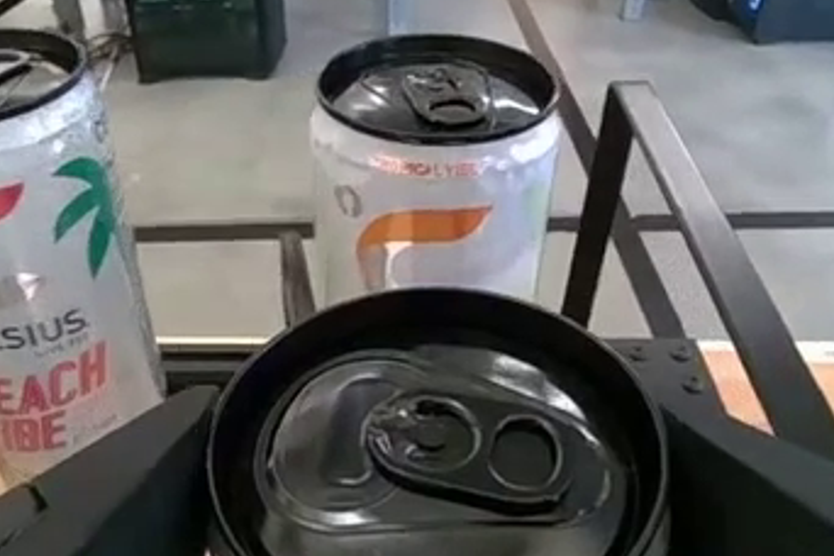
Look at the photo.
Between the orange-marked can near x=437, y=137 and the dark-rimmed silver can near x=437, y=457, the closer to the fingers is the dark-rimmed silver can.
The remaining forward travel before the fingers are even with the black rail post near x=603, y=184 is one hundred forty-four millimetres.
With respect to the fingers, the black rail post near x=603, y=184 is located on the right.
